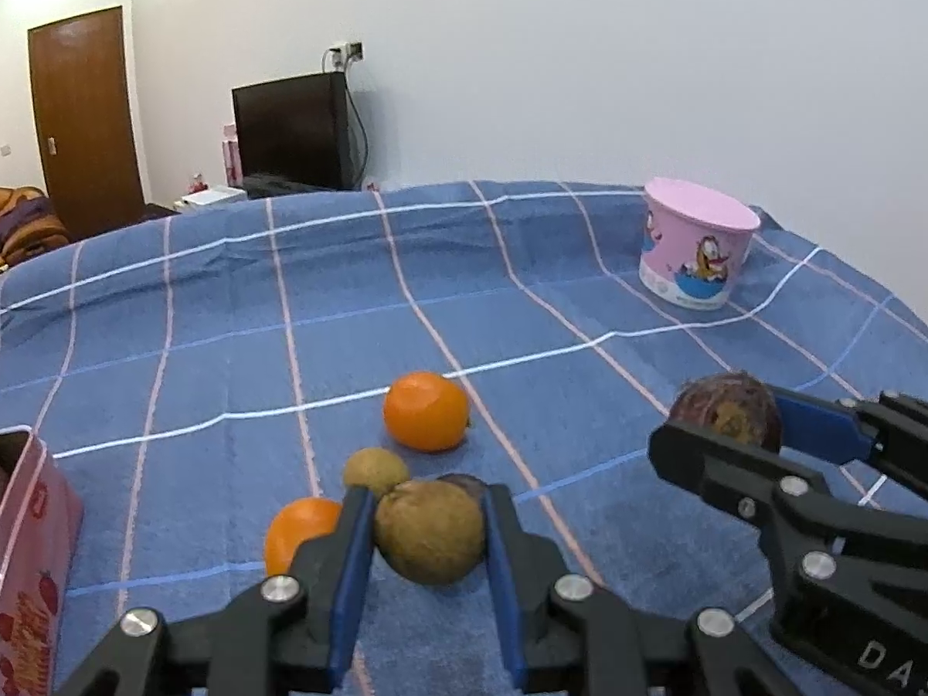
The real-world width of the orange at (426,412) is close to 3.8 centimeters.
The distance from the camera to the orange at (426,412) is 20.5 centimeters.
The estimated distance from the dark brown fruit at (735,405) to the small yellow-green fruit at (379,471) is 13.0 centimeters.
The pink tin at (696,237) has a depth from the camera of 30.3 centimeters.
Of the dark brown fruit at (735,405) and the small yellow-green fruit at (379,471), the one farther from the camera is the small yellow-green fruit.
